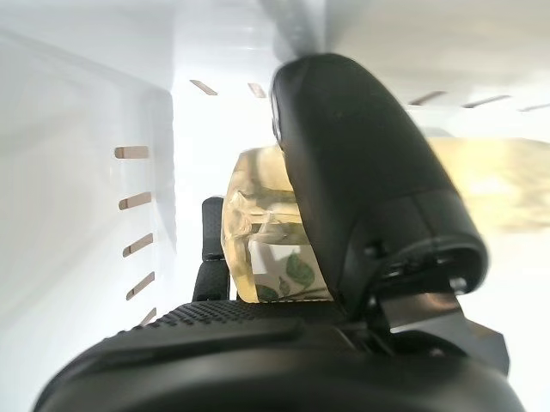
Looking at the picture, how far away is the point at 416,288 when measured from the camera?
49 mm

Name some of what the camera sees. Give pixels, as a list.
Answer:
- bottle (258, 232)
